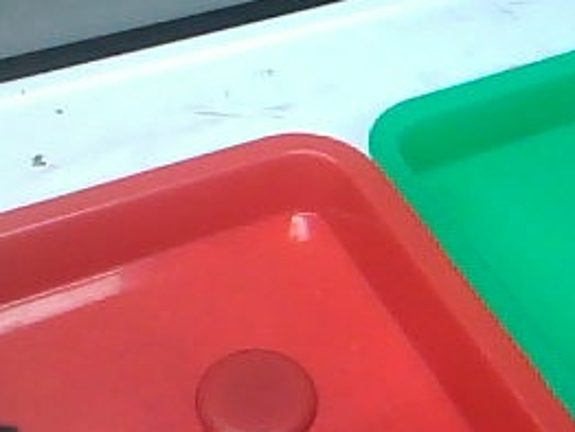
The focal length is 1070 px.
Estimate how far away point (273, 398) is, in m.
0.334
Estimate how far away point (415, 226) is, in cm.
45.4
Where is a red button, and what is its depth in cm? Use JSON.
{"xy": [255, 400], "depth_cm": 33.3}
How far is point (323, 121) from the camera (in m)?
0.541
